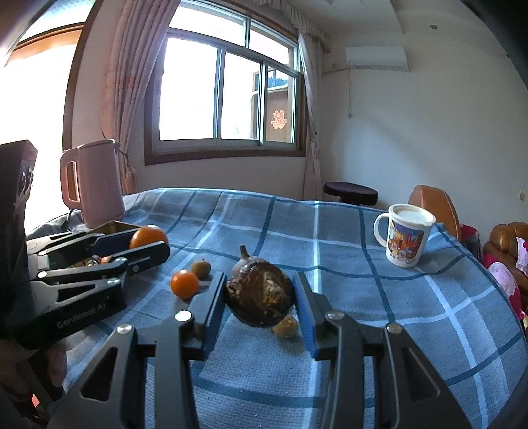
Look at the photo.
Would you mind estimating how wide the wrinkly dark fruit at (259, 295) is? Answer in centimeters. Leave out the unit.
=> 3.6
